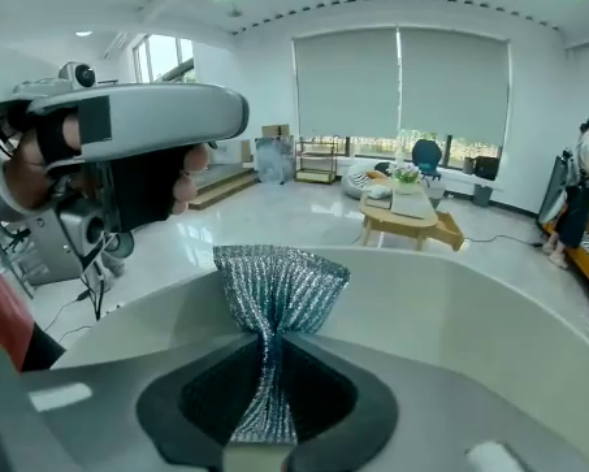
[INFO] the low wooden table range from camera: 105 cm
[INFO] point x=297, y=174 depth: 338 cm
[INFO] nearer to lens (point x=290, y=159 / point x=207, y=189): point x=207, y=189
